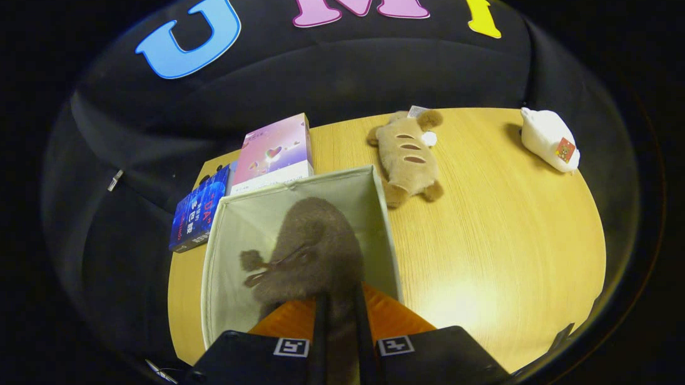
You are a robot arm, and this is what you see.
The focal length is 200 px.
Q1. For the blue carton located at (198, 215) and the open beige fabric storage box located at (220, 259), how much farther from the camera is the first? Use cm.
A1. Approximately 16.9 cm

Q2. I want to know how far the pink carton located at (276, 152) is from the camera. Use cm.
A2. Approximately 37.7 cm

Q3. I'm trying to figure out how much farther back the surface at (290, 140) is than the surface at (254, 247). Any idea? Use cm.
A3. Approximately 12.7 cm

Q4. Where along the depth axis is the tan plush toy located at (411, 159), counting from the camera? Use cm.
A4. Approximately 33.3 cm

Q5. i need the depth for the surface at (385, 157)
Use cm.
A5. Approximately 36.3 cm

